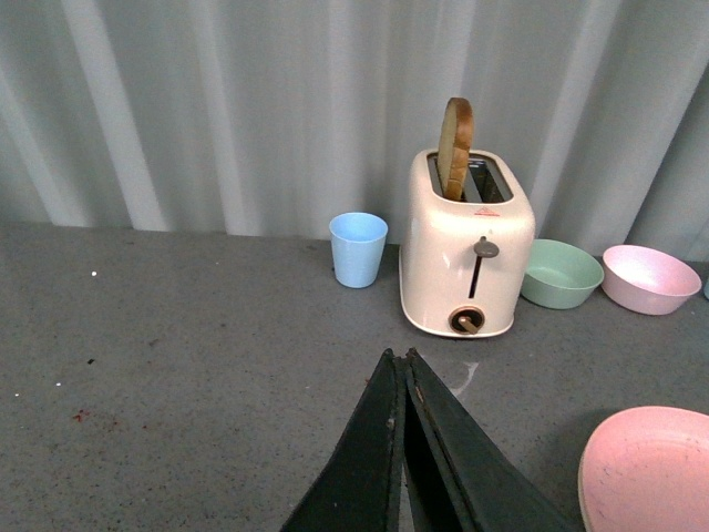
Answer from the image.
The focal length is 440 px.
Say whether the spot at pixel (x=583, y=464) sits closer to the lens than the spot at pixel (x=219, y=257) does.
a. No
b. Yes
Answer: b.
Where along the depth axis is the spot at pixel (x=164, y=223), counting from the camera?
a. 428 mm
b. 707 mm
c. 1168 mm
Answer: b.
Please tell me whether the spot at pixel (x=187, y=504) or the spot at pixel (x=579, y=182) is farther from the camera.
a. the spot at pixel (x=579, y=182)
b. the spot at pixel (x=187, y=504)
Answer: a.
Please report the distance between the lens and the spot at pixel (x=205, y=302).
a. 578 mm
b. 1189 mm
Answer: a.
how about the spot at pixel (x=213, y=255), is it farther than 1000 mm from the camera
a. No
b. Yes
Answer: a.
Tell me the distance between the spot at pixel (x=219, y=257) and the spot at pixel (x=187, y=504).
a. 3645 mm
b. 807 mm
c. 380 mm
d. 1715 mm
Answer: c.
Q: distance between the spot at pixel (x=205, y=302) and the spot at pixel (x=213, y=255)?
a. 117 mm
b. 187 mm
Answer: a.
